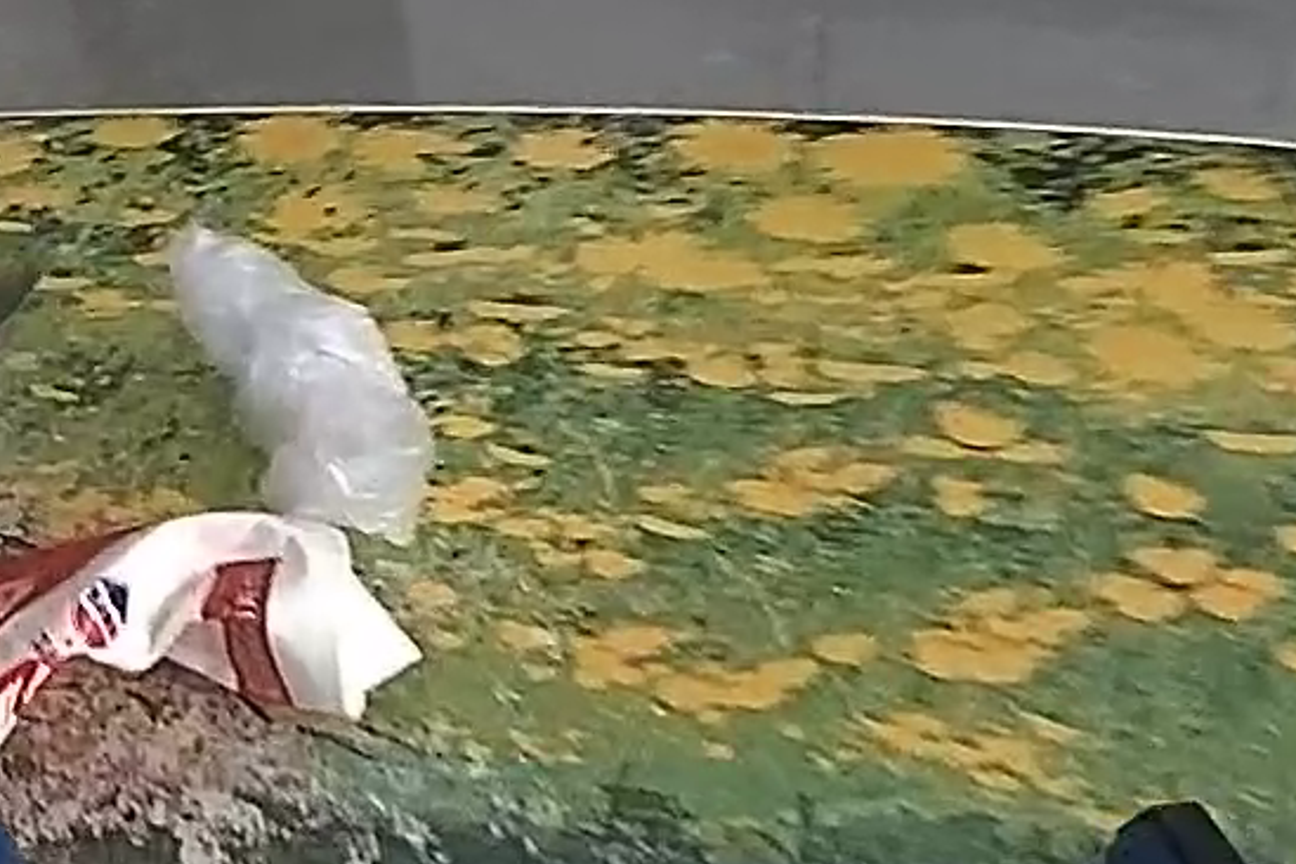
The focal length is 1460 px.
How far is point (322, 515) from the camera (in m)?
0.25
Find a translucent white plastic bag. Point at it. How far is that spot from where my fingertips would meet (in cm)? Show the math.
Where the fingertips would meet: at (574, 827), depth ≈ 12.9 cm
Translucent white plastic bag: at (317, 393), depth ≈ 29.3 cm
Forward = object depth − fingertip depth = 29.3 − 12.9 = 16.4 cm
Right of the fingertips ≈ -5.1 cm
Down from the fingertips ≈ -4.3 cm
Total distance = √(forward² + right² + down²) = √(16.4² + (-5.1)² + (-4.3)²) = 17.7 cm
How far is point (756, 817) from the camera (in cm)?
24.0
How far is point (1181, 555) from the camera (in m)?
0.27
